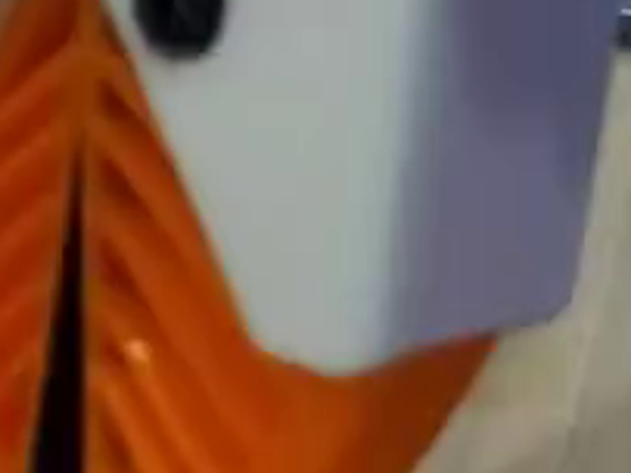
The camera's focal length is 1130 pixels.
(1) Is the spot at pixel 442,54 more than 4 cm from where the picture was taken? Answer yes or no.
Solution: yes
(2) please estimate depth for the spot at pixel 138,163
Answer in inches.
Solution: 5 in
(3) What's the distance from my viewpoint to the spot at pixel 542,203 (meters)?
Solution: 0.12 m
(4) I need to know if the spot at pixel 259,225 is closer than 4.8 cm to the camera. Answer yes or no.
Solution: no
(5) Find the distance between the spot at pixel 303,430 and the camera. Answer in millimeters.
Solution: 116 mm
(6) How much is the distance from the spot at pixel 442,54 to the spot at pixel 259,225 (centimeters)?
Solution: 2 cm
